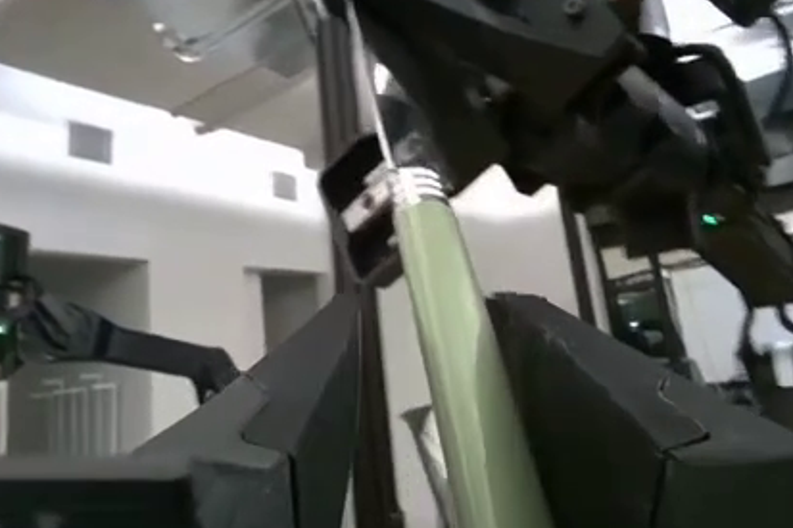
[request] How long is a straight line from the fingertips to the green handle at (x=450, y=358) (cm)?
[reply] 0.9 cm
